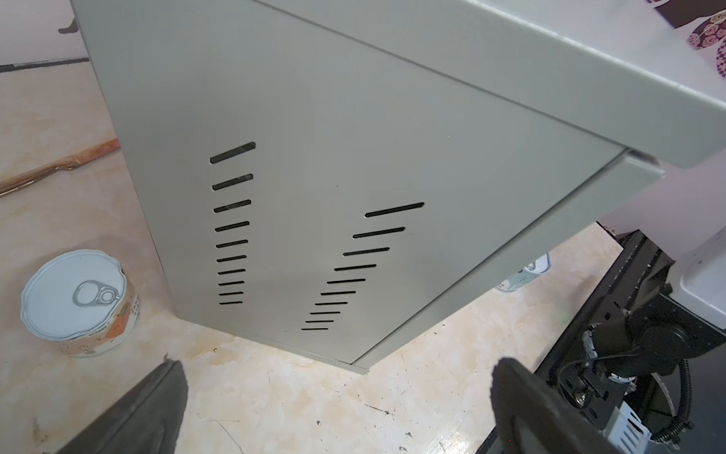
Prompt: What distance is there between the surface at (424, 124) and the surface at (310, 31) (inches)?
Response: approximately 1.9in

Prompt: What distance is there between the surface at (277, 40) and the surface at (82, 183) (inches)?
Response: approximately 16.4in

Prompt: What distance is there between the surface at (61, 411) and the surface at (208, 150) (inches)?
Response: approximately 11.6in

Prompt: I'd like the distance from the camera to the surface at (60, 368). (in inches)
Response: approximately 11.2in

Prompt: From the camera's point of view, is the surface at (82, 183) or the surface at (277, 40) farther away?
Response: the surface at (82, 183)

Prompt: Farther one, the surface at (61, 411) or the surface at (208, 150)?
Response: the surface at (61, 411)

